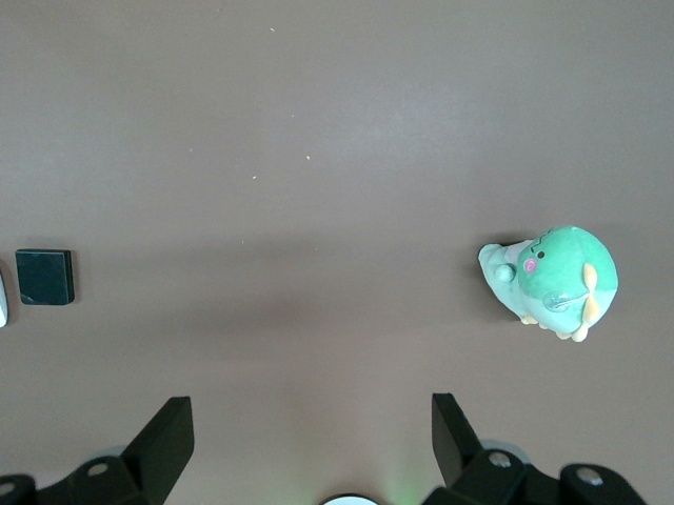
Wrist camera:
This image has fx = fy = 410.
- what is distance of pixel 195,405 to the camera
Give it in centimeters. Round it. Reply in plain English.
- The camera is separated from pixel 195,405 by 66 cm.
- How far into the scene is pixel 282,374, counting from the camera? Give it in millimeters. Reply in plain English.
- From the lens, pixel 282,374 is about 646 mm away.
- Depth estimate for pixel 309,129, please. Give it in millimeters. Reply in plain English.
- In this image, the depth of pixel 309,129 is roughly 577 mm.
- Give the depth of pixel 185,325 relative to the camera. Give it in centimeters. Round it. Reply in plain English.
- From the lens, pixel 185,325 is about 63 cm away.
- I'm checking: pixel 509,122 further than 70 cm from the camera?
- No
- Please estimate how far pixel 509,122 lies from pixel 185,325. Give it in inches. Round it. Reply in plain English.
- The real-world distance between pixel 509,122 and pixel 185,325 is approximately 22 in.
